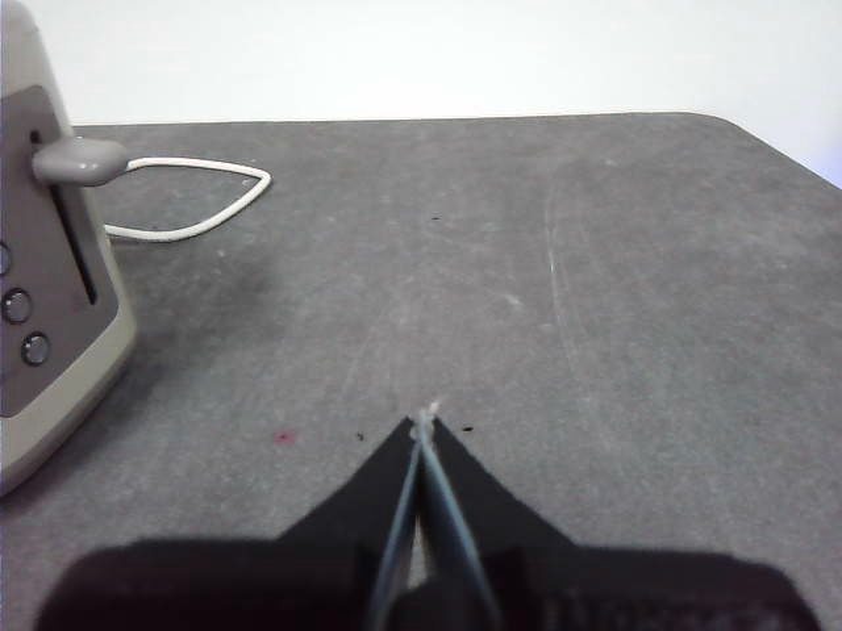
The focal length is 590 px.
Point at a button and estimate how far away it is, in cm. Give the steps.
Pixel: (16, 306)
Edges: (16, 289), (16, 322)
Size in pixels = 322 − 289 = 33 px
Actual size ≈ 1.3 cm
Distance = focal length × actual size ÷ size in pixels = 590 × 1.3 ÷ 33 = 23.2 cm
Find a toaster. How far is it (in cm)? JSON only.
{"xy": [46, 317], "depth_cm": 24.3}
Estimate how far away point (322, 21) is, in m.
0.644
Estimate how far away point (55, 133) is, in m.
0.242
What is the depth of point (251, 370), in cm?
32.5
